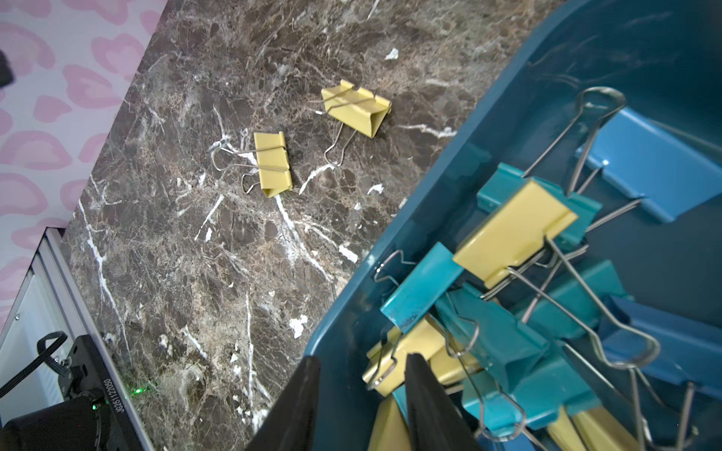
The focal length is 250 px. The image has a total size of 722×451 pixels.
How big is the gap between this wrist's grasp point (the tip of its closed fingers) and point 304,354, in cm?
3.9

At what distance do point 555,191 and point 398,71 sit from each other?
0.449 feet

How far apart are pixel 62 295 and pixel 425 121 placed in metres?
0.54

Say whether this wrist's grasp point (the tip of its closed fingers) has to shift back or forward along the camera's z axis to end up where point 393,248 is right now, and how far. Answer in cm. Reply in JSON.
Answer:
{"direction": "forward", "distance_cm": 2.7}

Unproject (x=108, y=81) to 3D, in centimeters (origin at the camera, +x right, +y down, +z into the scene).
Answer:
(-37.9, -20.5, 38.4)

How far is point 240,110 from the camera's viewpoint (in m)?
0.27

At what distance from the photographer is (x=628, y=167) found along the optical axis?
0.416ft

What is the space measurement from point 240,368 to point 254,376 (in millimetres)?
17

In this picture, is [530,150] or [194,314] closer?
[530,150]

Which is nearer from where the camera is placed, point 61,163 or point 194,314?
point 194,314

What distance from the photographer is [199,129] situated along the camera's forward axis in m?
0.29

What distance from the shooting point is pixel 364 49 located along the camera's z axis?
213 millimetres

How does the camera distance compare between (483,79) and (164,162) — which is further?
(164,162)

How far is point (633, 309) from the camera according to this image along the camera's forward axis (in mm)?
113

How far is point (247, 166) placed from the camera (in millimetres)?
251

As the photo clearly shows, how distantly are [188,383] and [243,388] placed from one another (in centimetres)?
7.3

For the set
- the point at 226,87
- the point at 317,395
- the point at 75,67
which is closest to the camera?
the point at 317,395

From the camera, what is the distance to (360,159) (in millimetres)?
202

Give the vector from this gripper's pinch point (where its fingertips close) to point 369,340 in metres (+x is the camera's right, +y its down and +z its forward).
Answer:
(0.007, 0.018, 0.069)

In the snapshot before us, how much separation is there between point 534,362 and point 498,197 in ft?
0.25

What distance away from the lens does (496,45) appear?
0.17m

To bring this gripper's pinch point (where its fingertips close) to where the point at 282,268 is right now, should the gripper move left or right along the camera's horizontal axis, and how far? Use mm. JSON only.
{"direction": "left", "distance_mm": 66}

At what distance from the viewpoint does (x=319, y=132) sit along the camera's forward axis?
22.1cm

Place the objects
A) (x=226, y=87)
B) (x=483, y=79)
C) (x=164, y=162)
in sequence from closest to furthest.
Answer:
(x=483, y=79) < (x=226, y=87) < (x=164, y=162)

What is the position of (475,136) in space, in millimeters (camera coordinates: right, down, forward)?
(52, -37, 111)

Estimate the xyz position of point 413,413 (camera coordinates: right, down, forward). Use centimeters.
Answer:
(1.9, 5.9, 8.5)

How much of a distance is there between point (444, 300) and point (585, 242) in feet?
0.25
